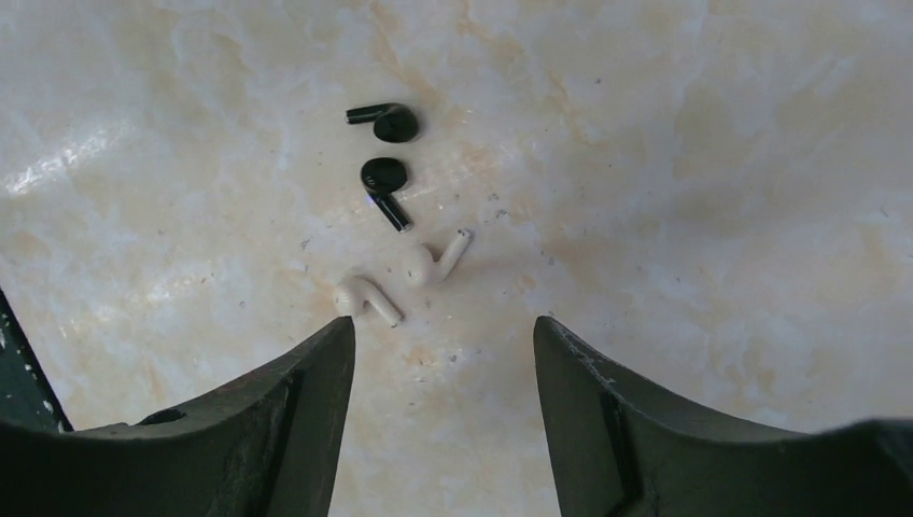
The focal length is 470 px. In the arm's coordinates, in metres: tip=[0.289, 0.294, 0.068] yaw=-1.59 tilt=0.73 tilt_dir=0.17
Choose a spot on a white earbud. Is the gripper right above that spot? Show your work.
White earbud: at (356, 293)
Spot straight below the gripper: (465, 291)
Offset right in the picture ≈ -0.047 m
Offset up in the picture ≈ -0.002 m
Picture right, in the arm's axes = (cos(yaw), sin(yaw)) = (cos(-1.59), sin(-1.59)) = (-0.019, -1.000)
Picture up, in the arm's axes = (-sin(yaw), cos(yaw)) = (1.000, -0.019)
Move = offset right * picture right + offset up * picture up = -0.047 * (-0.019, -1.000) + (-0.002) * (1.000, -0.019) = (-0.001, 0.047) m
New position = tip + move = (0.289, 0.294) + (-0.001, 0.047) = (0.288, 0.341) m
Distance to move = sqrt((-0.001)^2 + 0.047^2) = 0.047 m
Lined up (within 0.02 m)? 0.047 >= 0.02, so no
